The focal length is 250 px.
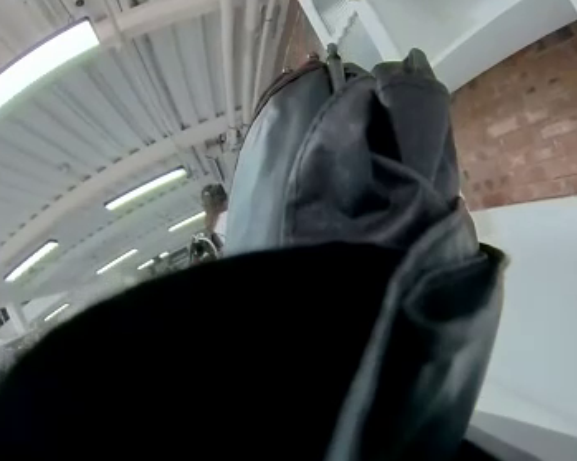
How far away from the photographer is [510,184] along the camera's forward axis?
25.84 inches

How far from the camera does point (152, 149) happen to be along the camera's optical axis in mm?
3208

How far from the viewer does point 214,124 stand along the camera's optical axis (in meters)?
3.394

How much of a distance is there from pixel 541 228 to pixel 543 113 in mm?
351

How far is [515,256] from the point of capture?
1.512 feet

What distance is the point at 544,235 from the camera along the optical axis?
45.1cm

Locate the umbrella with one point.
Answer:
(349, 222)

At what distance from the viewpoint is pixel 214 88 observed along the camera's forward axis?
281.3 cm

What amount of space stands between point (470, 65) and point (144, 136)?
344.9 centimetres

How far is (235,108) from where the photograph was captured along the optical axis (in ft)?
9.016

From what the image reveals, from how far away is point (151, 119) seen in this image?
282.4 cm

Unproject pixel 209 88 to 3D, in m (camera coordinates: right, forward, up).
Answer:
(-0.932, 2.771, 1.602)

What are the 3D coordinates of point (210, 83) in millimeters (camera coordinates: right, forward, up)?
(-896, 2699, 1621)
